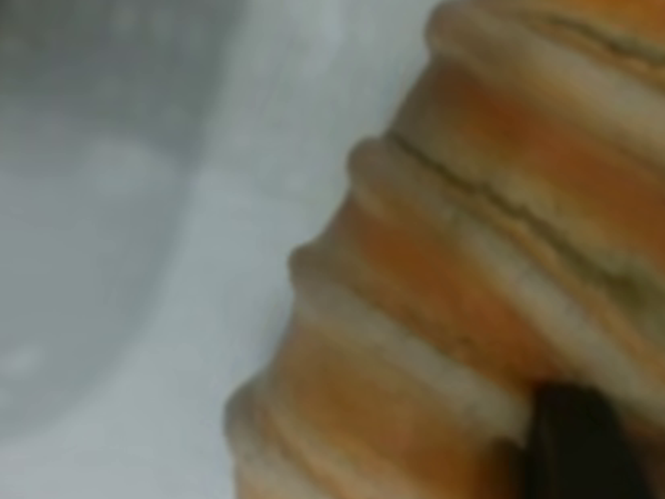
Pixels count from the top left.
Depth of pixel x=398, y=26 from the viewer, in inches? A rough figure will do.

6 inches

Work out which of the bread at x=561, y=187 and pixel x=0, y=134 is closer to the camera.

the bread at x=561, y=187

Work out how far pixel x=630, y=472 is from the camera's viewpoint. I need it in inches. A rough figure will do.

4 inches

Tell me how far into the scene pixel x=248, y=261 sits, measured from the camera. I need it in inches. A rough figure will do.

6 inches

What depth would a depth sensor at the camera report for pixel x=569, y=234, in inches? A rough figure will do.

4 inches

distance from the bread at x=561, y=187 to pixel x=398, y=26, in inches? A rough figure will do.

2 inches

